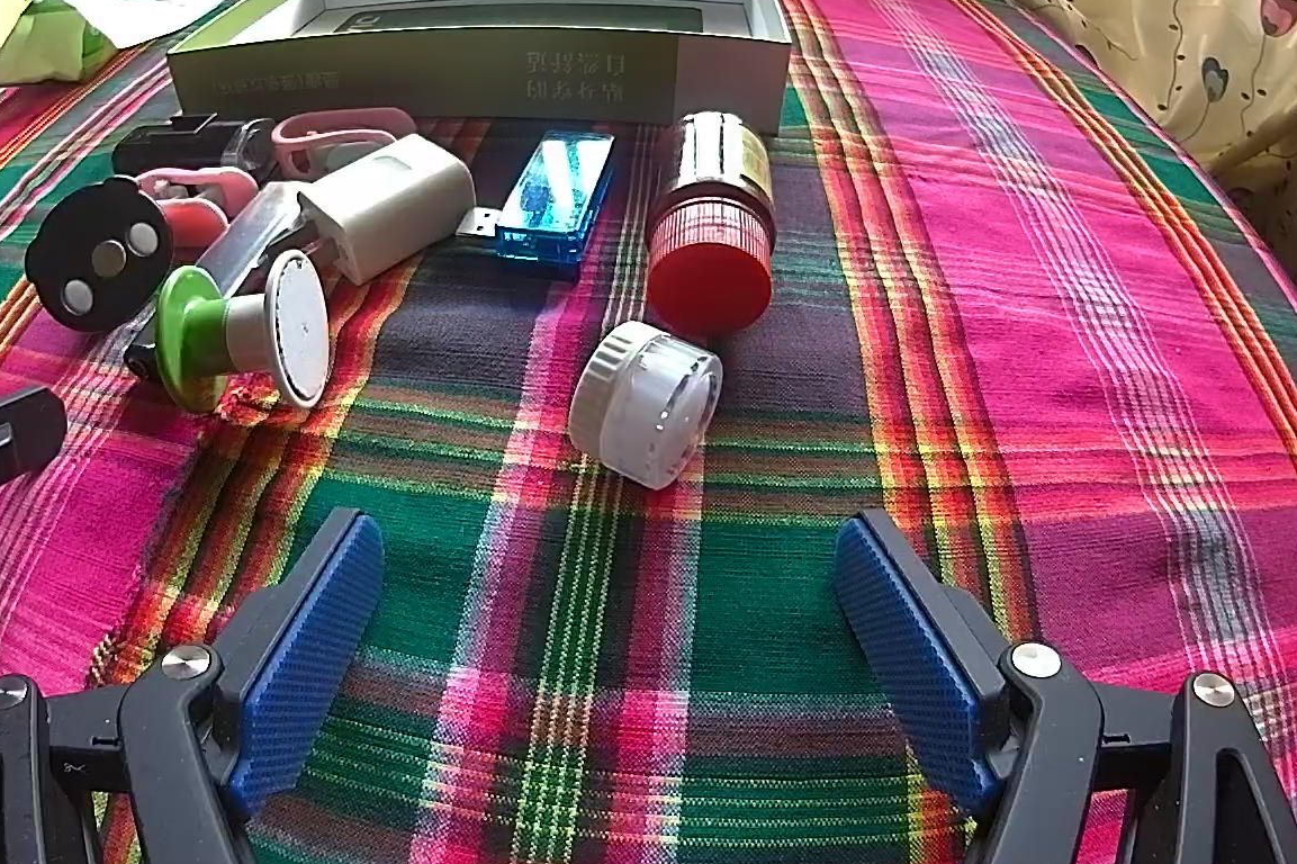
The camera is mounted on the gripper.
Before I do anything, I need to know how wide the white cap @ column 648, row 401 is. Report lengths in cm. 2.4 cm.
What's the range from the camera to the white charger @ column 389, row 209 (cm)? 16.8 cm.
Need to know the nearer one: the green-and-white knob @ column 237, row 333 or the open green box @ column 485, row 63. The green-and-white knob.
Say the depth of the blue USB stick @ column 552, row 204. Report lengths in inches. 6.9 in.
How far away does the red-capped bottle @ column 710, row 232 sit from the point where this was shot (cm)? 14.2 cm.
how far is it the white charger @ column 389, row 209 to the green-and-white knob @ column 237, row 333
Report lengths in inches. 2.1 in.
